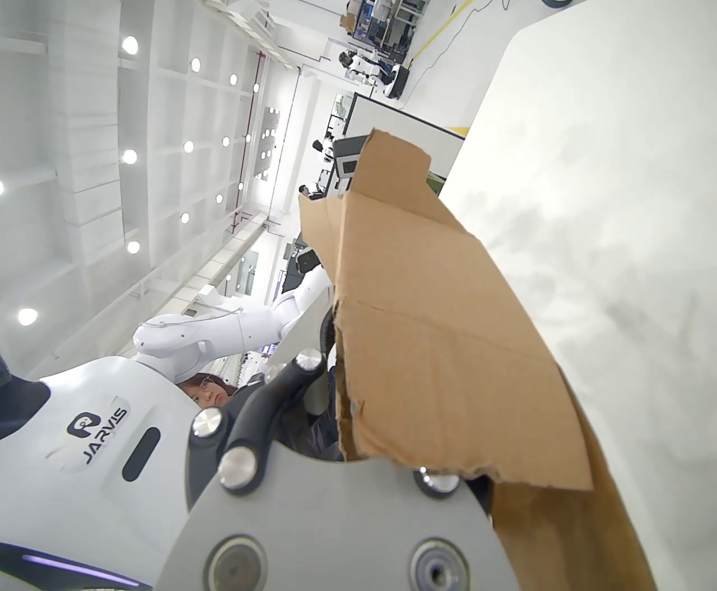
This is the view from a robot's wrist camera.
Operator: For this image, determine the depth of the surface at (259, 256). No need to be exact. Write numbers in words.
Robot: Six hundred forty-six centimetres
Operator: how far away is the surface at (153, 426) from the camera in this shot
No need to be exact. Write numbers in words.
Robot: Thirty-six centimetres
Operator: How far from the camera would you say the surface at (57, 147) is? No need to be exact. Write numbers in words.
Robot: Three hundred thirty-eight centimetres
